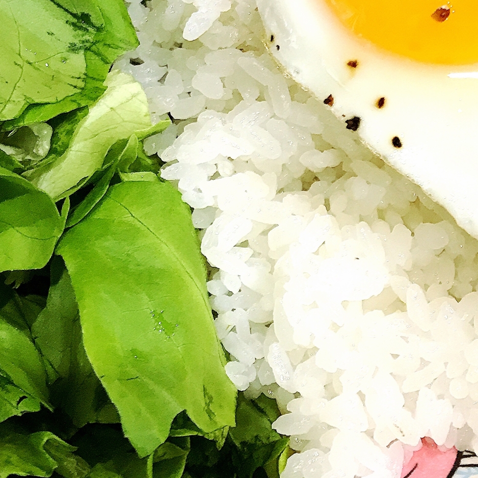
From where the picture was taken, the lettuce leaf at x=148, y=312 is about 16.1 cm away.
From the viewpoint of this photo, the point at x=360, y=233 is 18.0 cm away.
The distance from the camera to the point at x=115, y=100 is 17.5 cm.
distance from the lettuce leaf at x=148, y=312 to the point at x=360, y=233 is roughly 3.9 cm
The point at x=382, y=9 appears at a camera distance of 16.8 cm.
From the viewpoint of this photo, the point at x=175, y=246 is 16.9 cm away.
